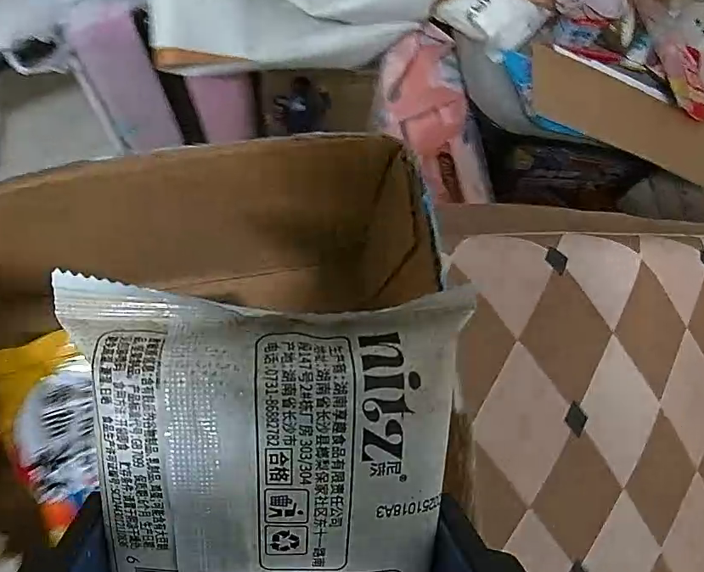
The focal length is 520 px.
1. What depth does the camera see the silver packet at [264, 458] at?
9.1 cm
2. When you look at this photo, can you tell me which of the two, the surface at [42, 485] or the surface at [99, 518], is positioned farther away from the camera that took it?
the surface at [42, 485]
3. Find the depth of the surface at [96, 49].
58.2 cm
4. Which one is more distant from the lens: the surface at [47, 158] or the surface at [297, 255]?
the surface at [47, 158]
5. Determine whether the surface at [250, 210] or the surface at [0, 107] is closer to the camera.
the surface at [250, 210]
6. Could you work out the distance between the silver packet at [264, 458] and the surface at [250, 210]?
9.5 cm
